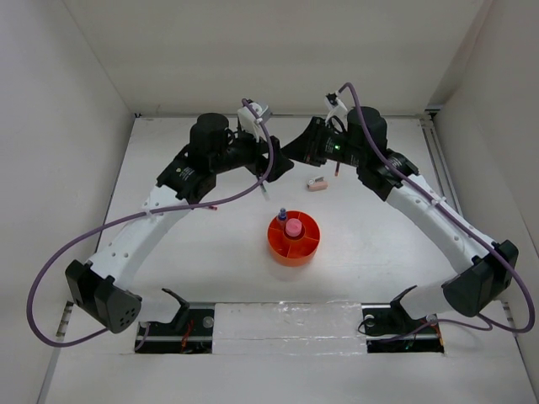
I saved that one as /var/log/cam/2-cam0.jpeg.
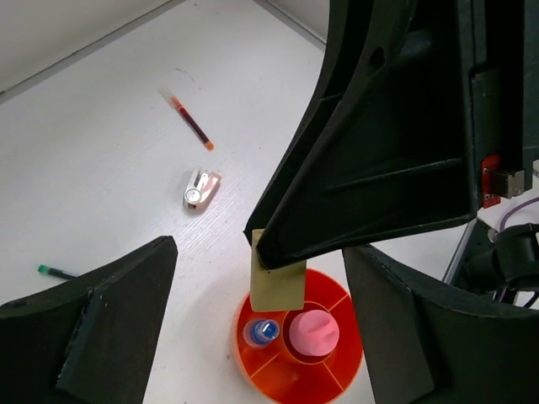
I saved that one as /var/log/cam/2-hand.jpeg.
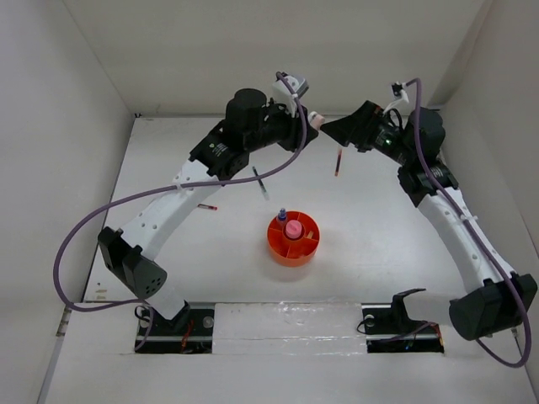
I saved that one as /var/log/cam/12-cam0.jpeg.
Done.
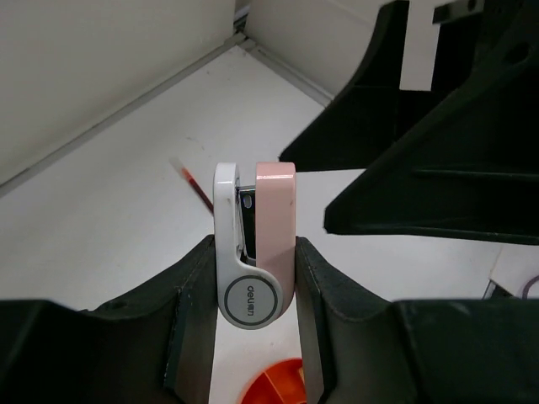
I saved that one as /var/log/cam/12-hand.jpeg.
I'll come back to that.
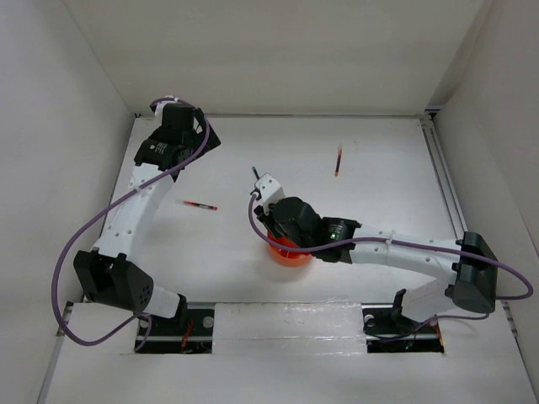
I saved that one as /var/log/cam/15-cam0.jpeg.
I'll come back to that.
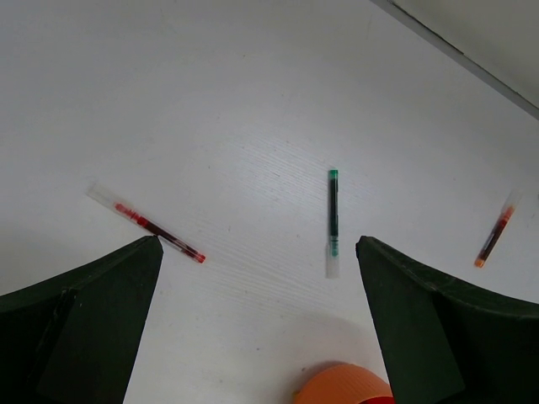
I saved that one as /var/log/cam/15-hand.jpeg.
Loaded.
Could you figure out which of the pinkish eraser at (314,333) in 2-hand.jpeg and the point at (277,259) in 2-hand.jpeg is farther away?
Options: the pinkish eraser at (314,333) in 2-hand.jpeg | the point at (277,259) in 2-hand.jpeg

the pinkish eraser at (314,333) in 2-hand.jpeg

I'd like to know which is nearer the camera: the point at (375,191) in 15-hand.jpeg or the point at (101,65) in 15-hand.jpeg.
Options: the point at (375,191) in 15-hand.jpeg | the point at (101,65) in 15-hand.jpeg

the point at (101,65) in 15-hand.jpeg

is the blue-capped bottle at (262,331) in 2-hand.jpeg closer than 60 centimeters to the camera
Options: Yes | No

Yes

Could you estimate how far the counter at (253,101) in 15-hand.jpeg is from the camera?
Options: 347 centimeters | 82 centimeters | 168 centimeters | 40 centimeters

40 centimeters

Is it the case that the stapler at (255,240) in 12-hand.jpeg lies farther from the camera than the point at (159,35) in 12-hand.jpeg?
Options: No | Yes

No

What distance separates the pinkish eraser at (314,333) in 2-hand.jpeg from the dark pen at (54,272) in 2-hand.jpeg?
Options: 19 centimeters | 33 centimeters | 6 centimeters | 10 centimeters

33 centimeters

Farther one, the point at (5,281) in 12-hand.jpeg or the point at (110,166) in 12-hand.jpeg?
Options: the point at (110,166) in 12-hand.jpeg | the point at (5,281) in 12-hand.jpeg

the point at (110,166) in 12-hand.jpeg

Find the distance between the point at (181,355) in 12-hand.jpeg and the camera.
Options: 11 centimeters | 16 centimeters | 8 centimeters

8 centimeters

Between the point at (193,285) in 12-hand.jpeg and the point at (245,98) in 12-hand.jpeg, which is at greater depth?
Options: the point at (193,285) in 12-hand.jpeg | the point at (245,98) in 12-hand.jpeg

the point at (245,98) in 12-hand.jpeg

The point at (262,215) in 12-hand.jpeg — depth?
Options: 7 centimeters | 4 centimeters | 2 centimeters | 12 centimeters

12 centimeters

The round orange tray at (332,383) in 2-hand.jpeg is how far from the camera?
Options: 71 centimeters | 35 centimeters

35 centimeters

